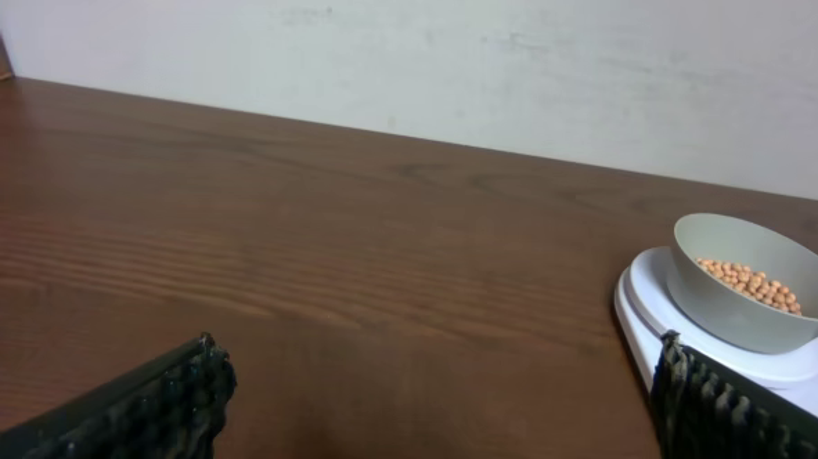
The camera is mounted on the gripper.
**Question:** Tell me how much farther the gripper must advance to line up with the scale @ [797, 373]. [cm]
**Answer:** 14.9 centimeters

**Question:** Does the scale @ [797, 373] lie on the left-hand or right-hand side of the gripper?
**Answer:** right

**Question:** The bowl @ [714, 237]: left or right of the hand?
**Answer:** right

